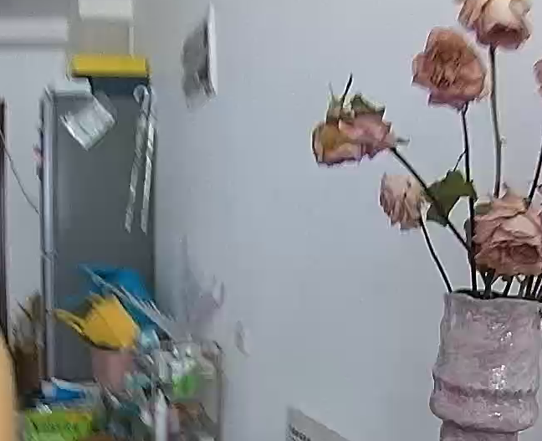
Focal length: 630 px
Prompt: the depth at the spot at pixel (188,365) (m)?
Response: Around 2.05 metres.

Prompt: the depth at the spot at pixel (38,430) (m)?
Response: Around 2.55 metres.

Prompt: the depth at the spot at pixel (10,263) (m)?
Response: Around 4.38 metres.

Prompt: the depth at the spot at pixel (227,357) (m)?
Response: Around 2.12 metres.

